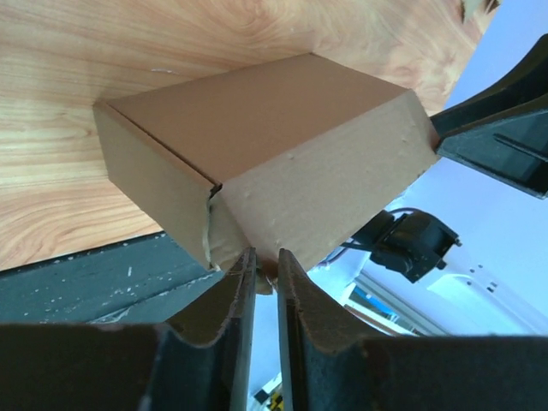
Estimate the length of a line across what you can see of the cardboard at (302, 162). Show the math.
Actual span ≈ 18.8 cm
Edge pixels: (133, 201), (434, 132)
Span in the image = √((434 - 133)² + (201 - 132)²) = 309 px
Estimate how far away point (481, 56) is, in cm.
67.7
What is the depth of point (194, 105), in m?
0.194
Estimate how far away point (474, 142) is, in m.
0.234
